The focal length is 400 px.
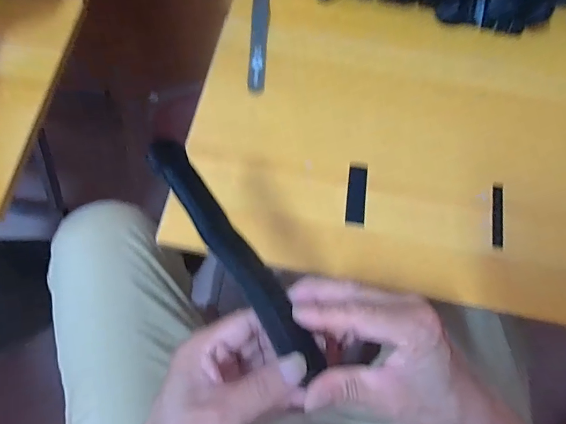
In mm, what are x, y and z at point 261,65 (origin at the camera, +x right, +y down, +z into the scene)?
(-27, -175, 470)

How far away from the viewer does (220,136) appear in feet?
1.419

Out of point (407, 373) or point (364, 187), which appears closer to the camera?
point (407, 373)

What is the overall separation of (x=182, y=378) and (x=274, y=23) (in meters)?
0.424

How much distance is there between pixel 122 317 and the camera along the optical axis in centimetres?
39.9

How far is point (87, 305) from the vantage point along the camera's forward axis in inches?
15.93

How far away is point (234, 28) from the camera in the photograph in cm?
48.6

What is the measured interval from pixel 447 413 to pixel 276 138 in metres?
0.299

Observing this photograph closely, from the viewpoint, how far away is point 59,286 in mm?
413

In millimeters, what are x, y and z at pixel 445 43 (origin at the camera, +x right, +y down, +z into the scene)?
(200, -210, 501)

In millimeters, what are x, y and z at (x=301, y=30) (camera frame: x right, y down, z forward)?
(22, -227, 495)

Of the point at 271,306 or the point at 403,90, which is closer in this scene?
the point at 271,306

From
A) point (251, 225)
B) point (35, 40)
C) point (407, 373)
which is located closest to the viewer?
point (407, 373)

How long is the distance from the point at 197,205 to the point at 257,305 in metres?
0.081

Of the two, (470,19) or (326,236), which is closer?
(326,236)

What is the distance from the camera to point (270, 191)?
41.6 centimetres

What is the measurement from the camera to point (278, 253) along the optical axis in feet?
1.264

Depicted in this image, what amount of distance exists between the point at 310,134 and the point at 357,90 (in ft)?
0.256

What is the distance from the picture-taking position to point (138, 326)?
39.7 centimetres

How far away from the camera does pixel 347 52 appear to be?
0.481 m

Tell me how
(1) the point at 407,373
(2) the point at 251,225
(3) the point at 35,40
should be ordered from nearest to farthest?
(1) the point at 407,373 < (2) the point at 251,225 < (3) the point at 35,40

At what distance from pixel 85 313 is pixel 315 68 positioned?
37.5cm

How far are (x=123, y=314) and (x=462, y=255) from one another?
1.131 feet
